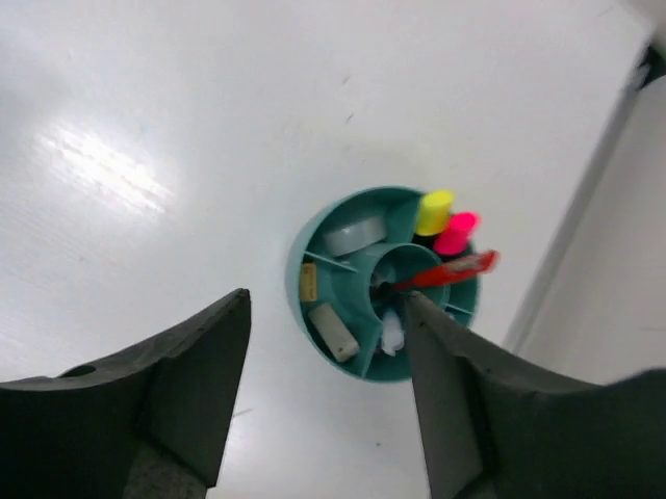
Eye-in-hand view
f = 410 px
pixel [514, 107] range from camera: 18in
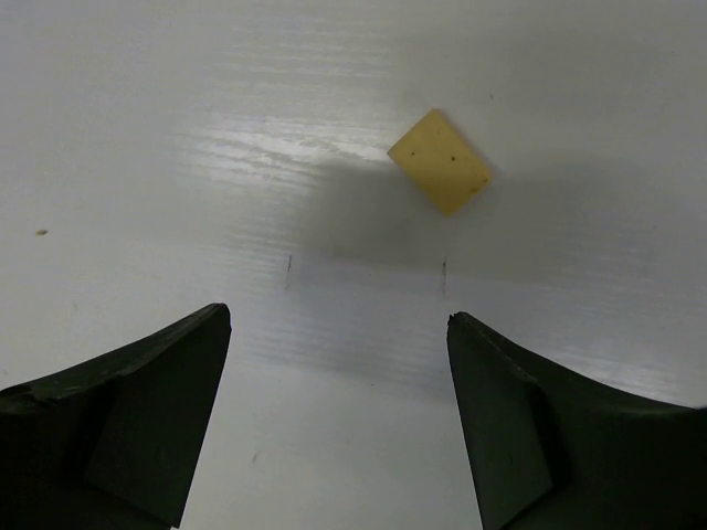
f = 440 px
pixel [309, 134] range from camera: 7in
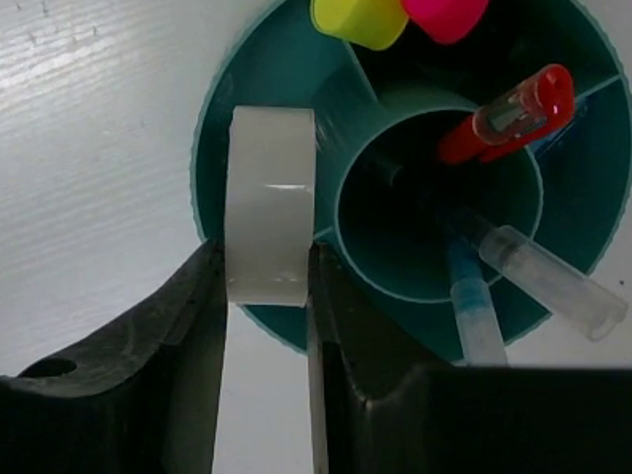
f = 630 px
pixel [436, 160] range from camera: 8in
